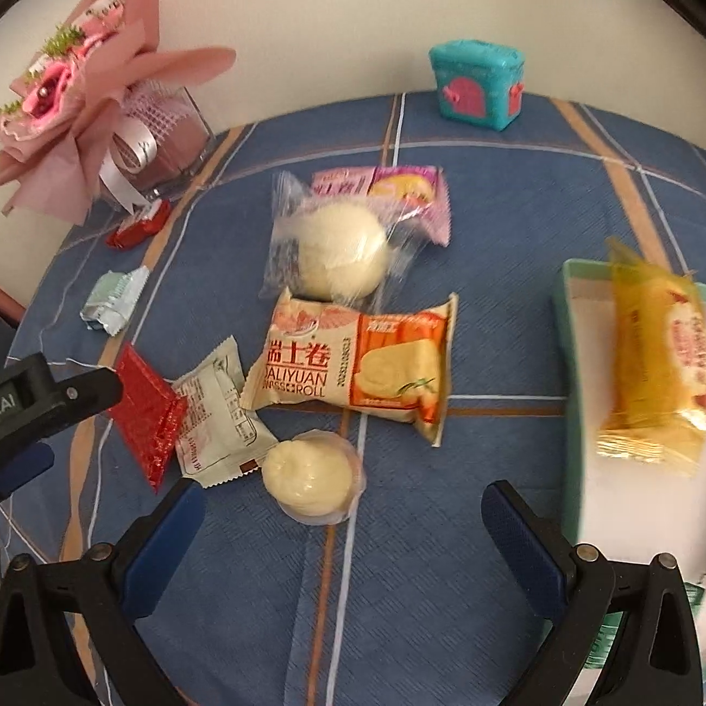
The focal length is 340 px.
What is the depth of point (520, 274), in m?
0.167
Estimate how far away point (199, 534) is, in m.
0.164
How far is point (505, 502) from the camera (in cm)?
8.5
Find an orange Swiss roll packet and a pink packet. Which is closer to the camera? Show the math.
Orange Swiss roll packet: at (384, 364), depth: about 13.8 cm
Pink packet: at (420, 187), depth: about 17.3 cm
Depths: 13.8 < 17.3
Closer to the camera: orange Swiss roll packet
